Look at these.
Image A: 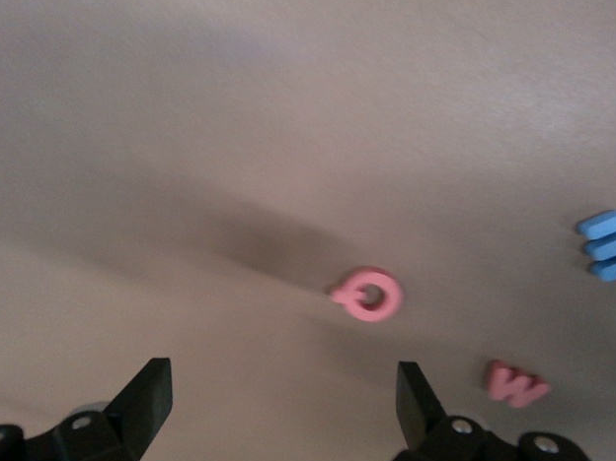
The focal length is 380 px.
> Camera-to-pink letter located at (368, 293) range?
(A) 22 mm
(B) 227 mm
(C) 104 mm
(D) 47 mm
B
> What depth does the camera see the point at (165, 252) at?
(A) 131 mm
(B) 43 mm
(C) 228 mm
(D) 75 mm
C
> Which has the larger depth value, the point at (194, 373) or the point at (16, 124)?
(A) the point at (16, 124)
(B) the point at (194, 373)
B
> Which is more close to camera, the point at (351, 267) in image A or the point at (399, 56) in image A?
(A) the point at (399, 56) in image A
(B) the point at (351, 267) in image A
A
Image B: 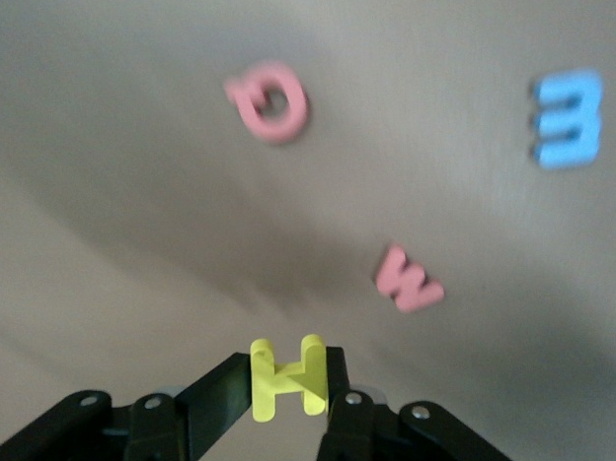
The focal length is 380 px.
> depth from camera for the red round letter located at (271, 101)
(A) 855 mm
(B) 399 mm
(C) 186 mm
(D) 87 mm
C
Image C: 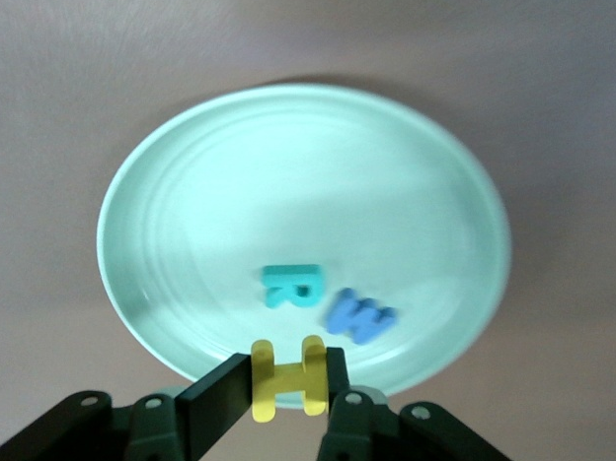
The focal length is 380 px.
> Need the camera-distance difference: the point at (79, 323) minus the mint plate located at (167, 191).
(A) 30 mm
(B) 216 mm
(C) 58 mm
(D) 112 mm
C
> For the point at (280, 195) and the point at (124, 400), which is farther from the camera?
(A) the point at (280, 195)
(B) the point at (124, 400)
B
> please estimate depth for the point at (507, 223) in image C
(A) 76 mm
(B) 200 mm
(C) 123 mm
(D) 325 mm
B
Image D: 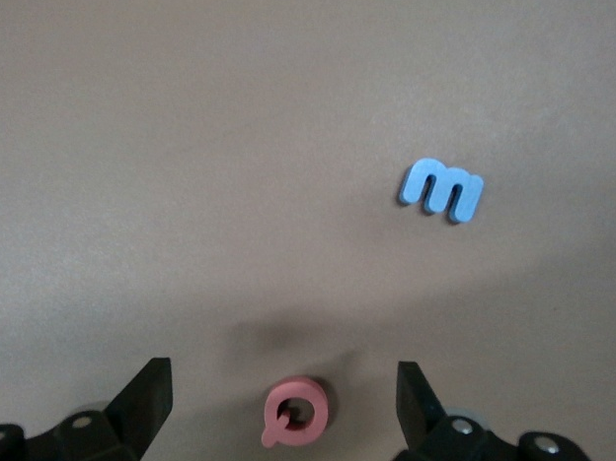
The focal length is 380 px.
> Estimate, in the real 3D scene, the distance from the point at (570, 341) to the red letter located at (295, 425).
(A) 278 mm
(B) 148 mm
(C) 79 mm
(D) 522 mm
B
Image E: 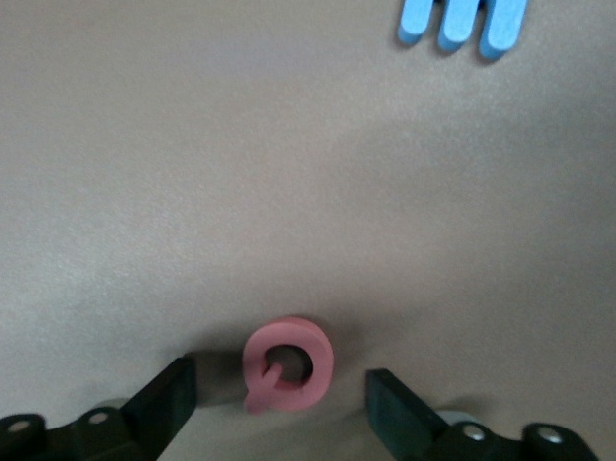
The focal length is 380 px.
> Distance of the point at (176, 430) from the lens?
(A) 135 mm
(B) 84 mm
A
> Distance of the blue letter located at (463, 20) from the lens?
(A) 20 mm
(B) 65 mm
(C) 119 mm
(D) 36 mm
C
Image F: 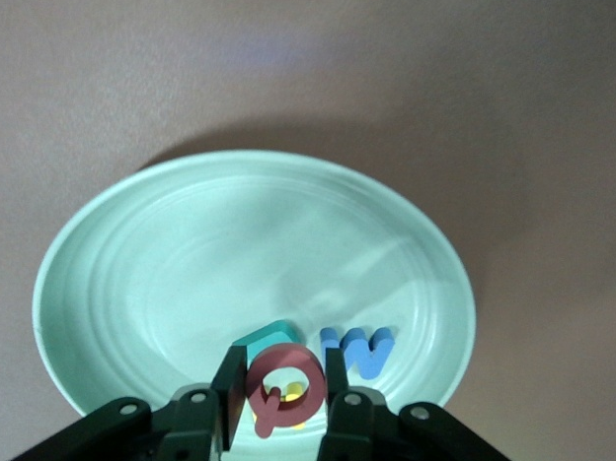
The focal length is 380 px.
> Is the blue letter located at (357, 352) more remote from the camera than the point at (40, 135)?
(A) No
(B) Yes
B
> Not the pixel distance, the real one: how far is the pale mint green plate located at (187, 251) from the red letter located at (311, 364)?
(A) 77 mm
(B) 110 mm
A
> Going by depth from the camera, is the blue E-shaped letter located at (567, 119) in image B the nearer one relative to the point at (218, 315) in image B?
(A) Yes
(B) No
A
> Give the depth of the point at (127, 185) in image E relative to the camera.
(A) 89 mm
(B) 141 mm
B
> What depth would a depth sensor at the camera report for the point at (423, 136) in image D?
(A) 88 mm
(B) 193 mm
B
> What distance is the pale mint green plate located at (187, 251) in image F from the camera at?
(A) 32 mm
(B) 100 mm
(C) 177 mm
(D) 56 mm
C
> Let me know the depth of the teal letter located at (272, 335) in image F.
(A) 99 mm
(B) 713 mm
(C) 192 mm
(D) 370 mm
C
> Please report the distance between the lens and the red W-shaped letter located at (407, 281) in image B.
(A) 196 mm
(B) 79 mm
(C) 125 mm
A
